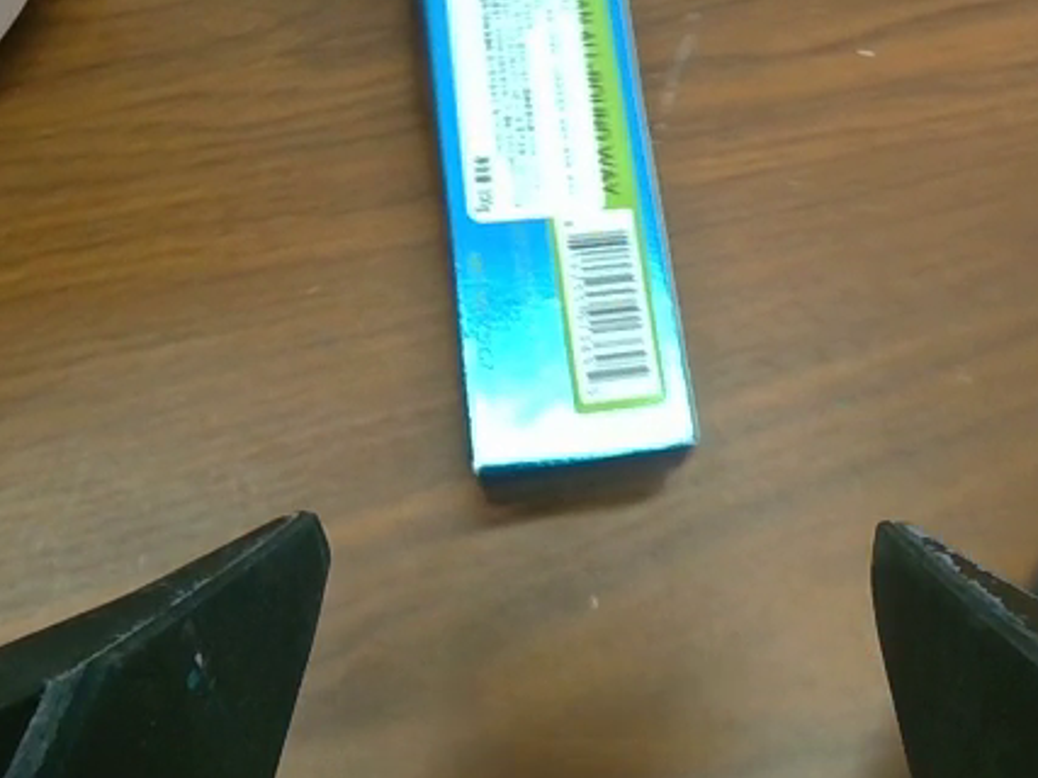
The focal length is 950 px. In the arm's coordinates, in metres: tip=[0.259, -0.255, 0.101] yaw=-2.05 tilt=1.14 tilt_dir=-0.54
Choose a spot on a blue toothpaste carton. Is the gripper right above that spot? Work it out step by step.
Blue toothpaste carton: at (565, 285)
Going straight down, the gripper lands at: (565, 599)
Offset right in the image ~ -0.004 m
Offset up in the image ~ 0.063 m
Image right, in the arm's axes = (cos(yaw), sin(yaw)) = (cos(-2.05), sin(-2.05)) = (-0.461, -0.887)
Image up, in the arm's axes = (-sin(yaw), cos(yaw)) = (0.887, -0.461)
Move = offset right * image right + offset up * image up = -0.004 * (-0.461, -0.887) + 0.063 * (0.887, -0.461) = (0.058, -0.025) m
Goal = tip + move = (0.259, -0.255) + (0.058, -0.025) = (0.317, -0.280) m
Length of the move = sqrt(0.058**2 + (-0.025)**2) = 0.063 m
Lined up (within 0.02 m)? 0.063 >= 0.02, so no
